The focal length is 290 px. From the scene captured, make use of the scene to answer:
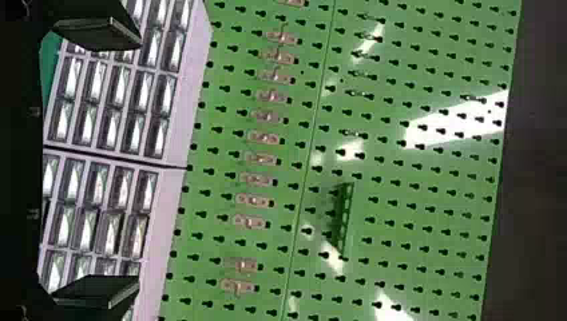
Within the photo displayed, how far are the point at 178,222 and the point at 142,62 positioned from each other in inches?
13.70

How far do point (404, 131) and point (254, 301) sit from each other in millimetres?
544

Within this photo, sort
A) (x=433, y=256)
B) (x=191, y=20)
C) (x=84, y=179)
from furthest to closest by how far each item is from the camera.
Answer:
1. (x=433, y=256)
2. (x=191, y=20)
3. (x=84, y=179)

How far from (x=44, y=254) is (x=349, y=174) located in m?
0.617

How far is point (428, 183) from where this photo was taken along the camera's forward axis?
71.6cm

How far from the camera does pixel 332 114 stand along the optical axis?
2.304ft

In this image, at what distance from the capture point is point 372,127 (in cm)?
71.0

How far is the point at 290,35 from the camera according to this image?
70.2 cm

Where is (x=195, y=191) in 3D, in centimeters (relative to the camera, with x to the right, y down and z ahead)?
(-20.5, 6.6, 66.5)

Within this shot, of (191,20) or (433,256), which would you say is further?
(433,256)

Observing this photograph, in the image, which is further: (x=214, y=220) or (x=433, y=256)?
(x=433, y=256)

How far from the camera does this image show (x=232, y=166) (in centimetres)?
67.5

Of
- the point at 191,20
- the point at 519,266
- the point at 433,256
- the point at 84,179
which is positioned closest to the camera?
the point at 84,179

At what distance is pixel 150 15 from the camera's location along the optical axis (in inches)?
20.62

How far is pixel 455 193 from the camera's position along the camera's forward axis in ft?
2.389

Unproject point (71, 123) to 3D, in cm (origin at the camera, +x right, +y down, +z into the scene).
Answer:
(-37.5, -7.0, 50.3)

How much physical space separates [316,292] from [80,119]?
1.979 feet

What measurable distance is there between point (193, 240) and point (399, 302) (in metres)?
0.515

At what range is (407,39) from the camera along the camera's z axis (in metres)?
0.729

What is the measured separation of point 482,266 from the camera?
2.356 ft

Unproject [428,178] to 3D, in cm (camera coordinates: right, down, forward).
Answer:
(35.8, 3.8, 71.7)

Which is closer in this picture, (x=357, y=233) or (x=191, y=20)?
(x=191, y=20)

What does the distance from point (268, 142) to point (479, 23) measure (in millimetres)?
638
